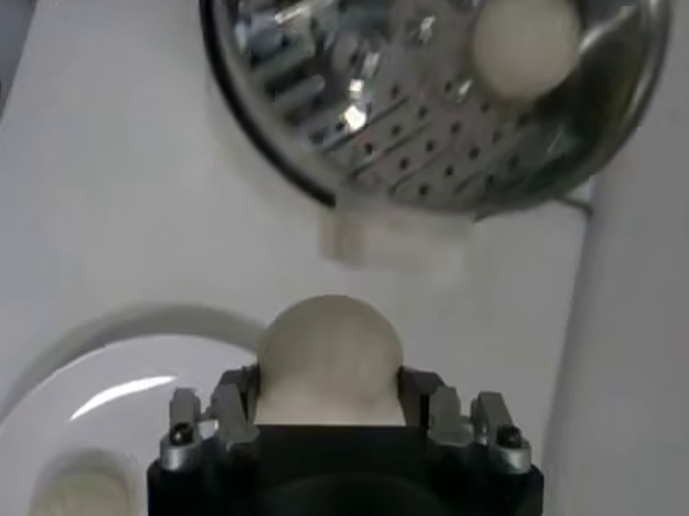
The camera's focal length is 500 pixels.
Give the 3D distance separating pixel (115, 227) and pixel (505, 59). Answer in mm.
About 342 mm
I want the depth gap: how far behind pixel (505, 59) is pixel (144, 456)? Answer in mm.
About 63 mm
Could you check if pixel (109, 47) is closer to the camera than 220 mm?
Nope
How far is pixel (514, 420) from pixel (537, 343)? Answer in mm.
About 84 mm
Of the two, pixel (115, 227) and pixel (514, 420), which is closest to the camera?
Pixel (115, 227)
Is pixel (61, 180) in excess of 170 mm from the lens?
Yep
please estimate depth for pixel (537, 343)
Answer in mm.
About 543 mm
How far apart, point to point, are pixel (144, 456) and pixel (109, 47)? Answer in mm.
About 369 mm
